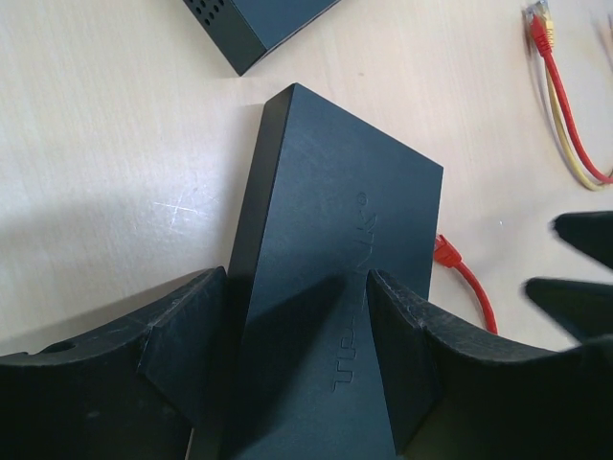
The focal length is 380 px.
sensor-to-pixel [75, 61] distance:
5.0 in
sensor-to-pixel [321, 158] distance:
6.2 in
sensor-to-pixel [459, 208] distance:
9.9 in
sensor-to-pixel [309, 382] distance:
5.8 in
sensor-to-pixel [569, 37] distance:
14.8 in
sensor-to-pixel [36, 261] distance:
4.7 in
